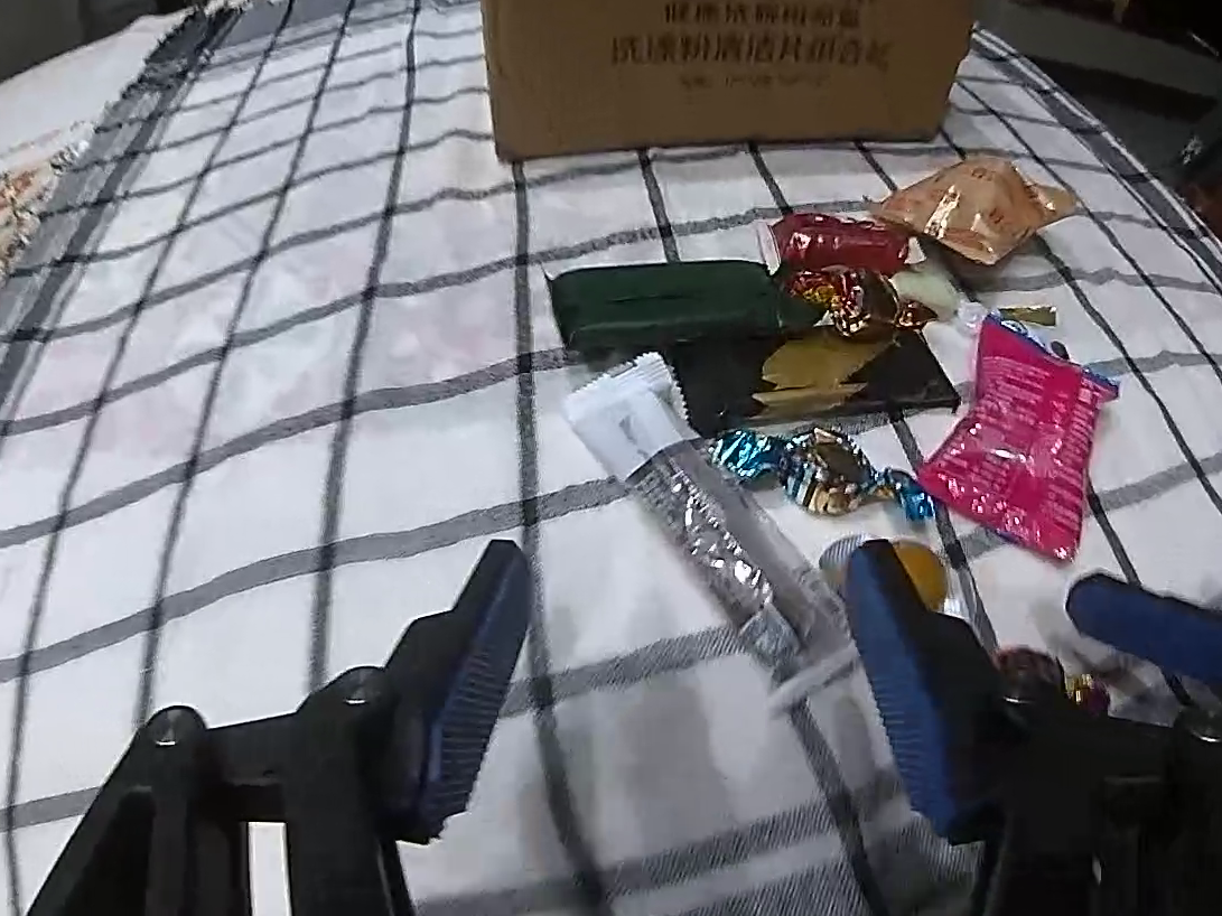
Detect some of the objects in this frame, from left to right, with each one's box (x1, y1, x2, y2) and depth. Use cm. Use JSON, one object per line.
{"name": "dark green wrapped snack", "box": [549, 260, 822, 354], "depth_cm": 21.5}
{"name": "clear plastic wrapped stick", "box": [563, 354, 855, 705], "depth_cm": 16.2}
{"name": "black flat packet", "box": [666, 330, 960, 437], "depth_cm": 21.0}
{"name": "blue wrapped candy", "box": [710, 428, 936, 522], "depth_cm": 18.5}
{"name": "red wrapped candy", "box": [771, 212, 907, 275], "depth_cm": 24.9}
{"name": "orange snack packet", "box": [871, 157, 1080, 264], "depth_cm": 25.5}
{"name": "yellow round candy", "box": [892, 540, 948, 611], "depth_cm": 16.7}
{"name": "pink snack packet", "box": [917, 317, 1118, 562], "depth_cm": 19.0}

